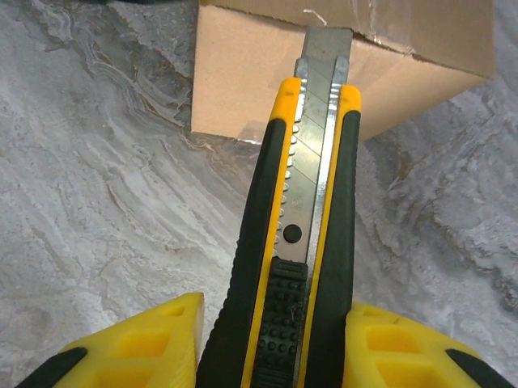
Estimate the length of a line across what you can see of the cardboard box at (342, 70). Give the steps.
Physical size ≈ 14.7 cm
Edge pixels: (194, 70), (494, 70)
Size in pixels = 494 − 194 = 300 px
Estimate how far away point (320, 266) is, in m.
0.08
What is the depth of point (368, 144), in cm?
31.4
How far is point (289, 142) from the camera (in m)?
0.08
